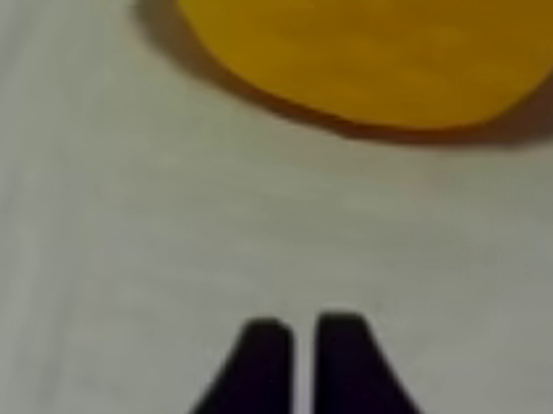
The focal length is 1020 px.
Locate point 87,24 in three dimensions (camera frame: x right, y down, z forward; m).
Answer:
(-0.072, -0.069, 0.379)

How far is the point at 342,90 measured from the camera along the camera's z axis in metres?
0.34

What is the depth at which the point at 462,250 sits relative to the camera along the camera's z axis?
1.098 feet

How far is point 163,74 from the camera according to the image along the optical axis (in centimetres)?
36.8

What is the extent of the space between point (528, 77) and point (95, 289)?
162 millimetres

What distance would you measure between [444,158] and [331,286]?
0.236ft

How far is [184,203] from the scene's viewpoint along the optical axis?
333 mm

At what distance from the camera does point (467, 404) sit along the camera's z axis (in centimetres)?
29.8

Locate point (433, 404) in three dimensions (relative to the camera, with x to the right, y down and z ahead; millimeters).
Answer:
(46, 59, 297)

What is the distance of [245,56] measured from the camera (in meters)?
0.35

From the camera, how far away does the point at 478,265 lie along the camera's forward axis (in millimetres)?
331

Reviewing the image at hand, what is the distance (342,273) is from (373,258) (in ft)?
0.04

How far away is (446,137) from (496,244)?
0.05m

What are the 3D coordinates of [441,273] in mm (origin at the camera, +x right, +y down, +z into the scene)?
(53, 22, 327)

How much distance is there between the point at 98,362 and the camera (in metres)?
0.29

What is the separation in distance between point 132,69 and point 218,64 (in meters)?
0.03

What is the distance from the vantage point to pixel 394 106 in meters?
0.35

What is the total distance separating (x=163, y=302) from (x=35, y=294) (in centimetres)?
3.9
